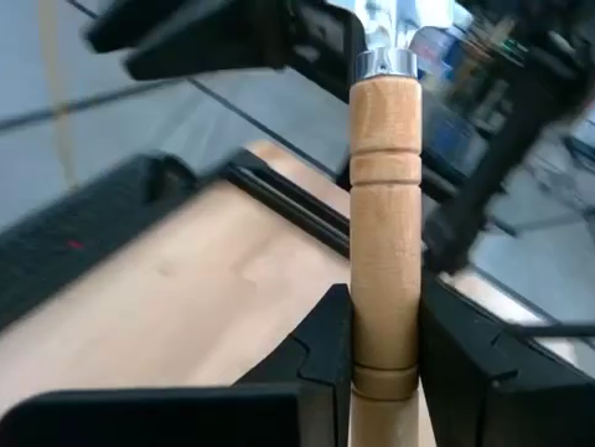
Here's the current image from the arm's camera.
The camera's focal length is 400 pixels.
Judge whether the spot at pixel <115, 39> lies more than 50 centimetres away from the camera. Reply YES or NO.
NO
